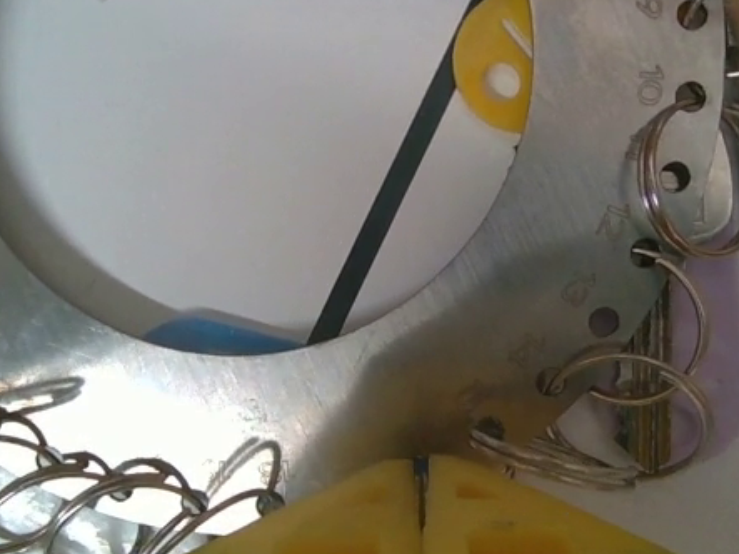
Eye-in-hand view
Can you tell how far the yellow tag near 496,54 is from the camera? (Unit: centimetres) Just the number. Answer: 9.9
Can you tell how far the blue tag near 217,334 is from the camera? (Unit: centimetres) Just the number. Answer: 10.4
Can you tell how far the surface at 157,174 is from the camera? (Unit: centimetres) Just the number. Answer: 10.5
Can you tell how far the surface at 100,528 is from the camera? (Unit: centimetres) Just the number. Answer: 10.6
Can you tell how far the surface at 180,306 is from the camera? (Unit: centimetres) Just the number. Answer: 10.5
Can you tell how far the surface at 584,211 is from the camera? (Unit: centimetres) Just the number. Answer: 9.6
